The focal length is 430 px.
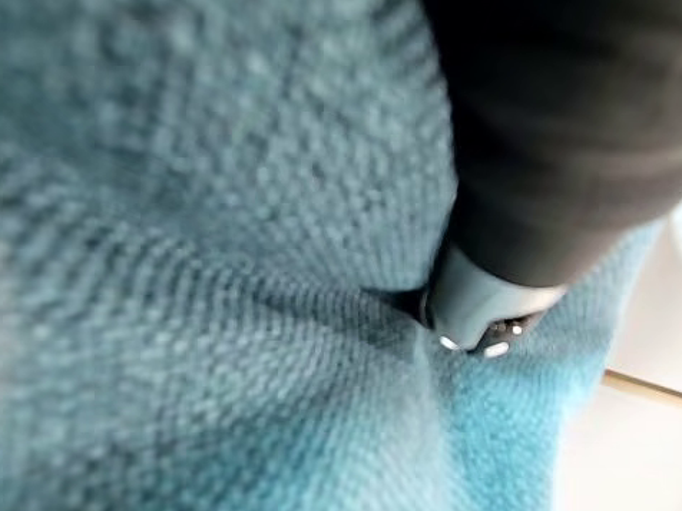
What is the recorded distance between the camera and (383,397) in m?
0.081

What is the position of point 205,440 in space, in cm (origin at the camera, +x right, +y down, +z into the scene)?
(-1.9, 2.6, 6.6)

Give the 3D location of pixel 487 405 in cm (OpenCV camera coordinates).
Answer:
(3.5, 3.5, 10.1)

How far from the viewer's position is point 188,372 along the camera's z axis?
66 millimetres

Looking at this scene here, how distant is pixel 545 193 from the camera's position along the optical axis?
0.213 feet

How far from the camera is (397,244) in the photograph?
7.4cm

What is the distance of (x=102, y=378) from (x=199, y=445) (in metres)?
0.016

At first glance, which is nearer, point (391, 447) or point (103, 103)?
point (103, 103)

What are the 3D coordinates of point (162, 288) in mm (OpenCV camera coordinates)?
(-26, 5, 67)

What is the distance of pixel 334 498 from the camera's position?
7.0 centimetres

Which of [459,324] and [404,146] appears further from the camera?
[459,324]

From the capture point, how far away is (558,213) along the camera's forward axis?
0.067 m

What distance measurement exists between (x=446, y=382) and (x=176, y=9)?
0.278 ft

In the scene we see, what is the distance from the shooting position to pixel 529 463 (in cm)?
9.9

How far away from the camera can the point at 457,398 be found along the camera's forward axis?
99 mm

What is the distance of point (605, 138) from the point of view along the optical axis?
57mm

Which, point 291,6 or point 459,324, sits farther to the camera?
point 459,324

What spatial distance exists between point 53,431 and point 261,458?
0.027 m

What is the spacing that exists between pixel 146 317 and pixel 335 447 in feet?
0.117

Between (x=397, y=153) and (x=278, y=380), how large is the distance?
0.132ft

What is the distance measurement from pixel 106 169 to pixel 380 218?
0.132ft
